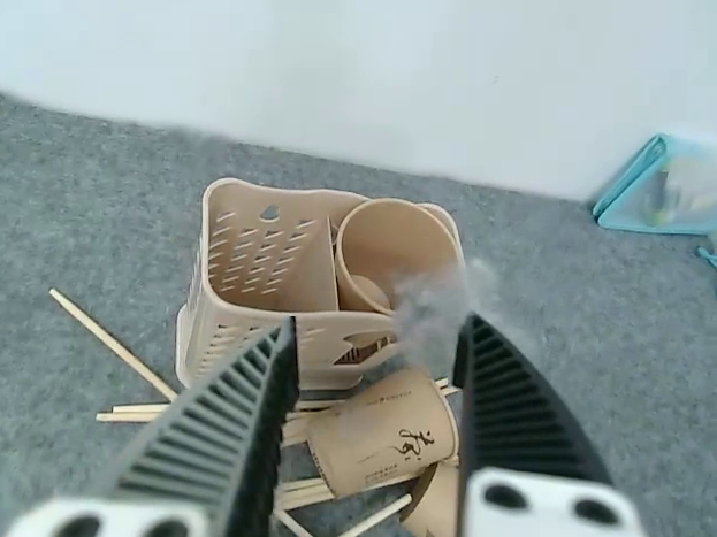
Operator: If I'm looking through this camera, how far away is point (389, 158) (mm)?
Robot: About 568 mm from the camera.
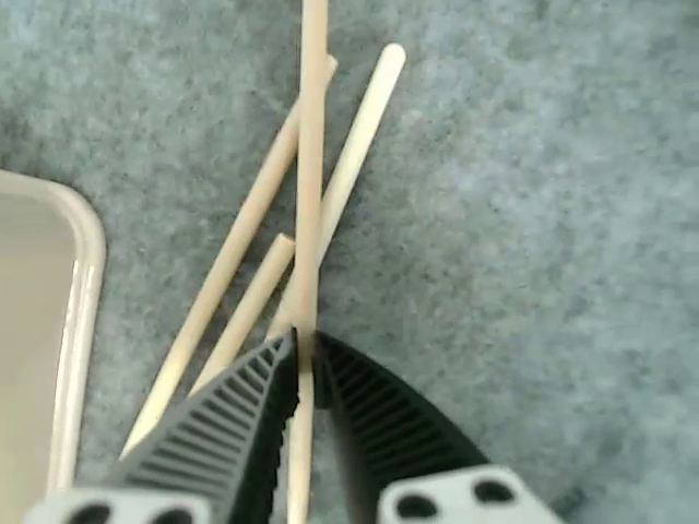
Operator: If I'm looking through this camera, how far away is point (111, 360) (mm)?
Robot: About 161 mm from the camera.
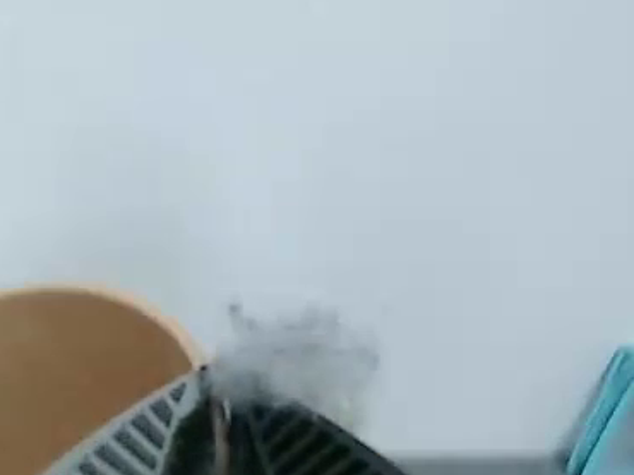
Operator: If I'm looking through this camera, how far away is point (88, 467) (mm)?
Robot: About 98 mm from the camera.
